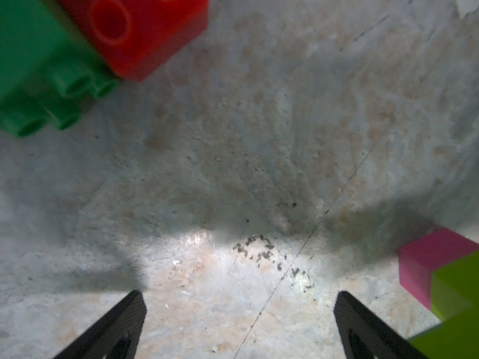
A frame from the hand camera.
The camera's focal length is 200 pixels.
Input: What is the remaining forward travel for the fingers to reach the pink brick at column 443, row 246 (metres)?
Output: 0.023 m
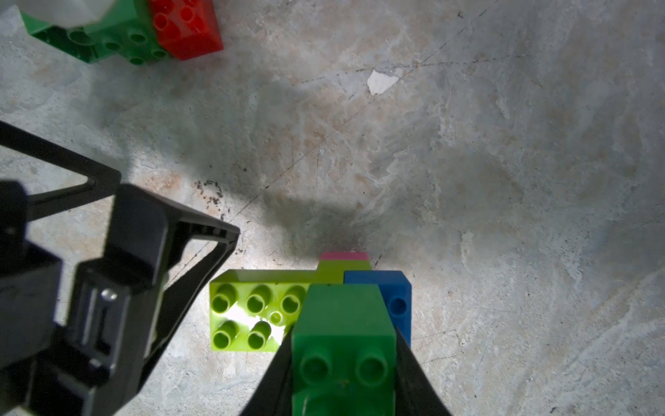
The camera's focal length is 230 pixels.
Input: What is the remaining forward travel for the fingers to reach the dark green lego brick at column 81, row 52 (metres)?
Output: 0.107 m
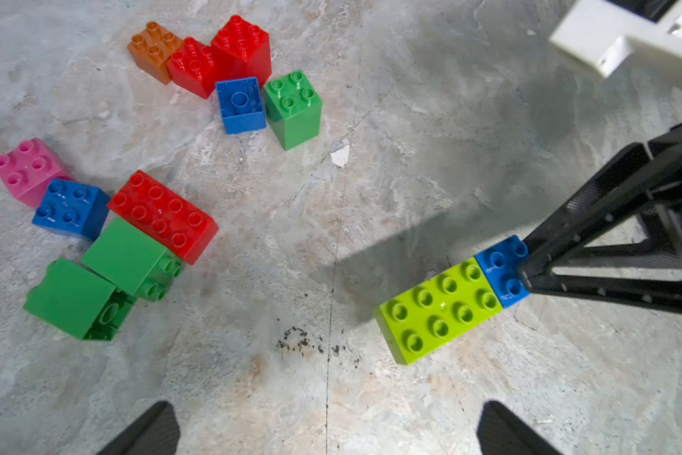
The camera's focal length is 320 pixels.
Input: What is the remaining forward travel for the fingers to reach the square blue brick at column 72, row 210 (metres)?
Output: 0.126 m
